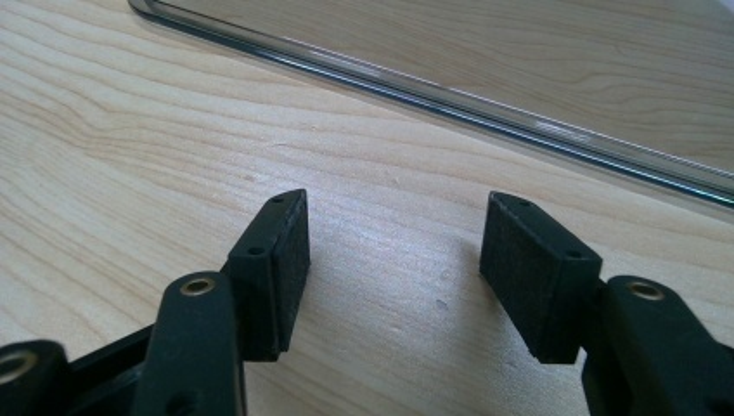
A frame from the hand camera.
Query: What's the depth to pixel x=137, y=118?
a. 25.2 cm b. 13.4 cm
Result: b
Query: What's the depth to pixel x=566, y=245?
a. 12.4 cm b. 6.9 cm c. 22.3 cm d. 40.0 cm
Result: b
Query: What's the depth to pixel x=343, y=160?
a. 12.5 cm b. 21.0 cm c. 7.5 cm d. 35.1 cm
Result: a
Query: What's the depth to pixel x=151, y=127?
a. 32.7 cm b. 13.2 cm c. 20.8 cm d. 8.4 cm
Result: b
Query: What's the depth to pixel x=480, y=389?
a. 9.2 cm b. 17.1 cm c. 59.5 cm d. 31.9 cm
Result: a
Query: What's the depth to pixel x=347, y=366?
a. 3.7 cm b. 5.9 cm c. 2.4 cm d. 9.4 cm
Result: d
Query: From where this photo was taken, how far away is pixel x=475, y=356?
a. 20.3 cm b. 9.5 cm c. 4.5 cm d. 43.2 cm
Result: b
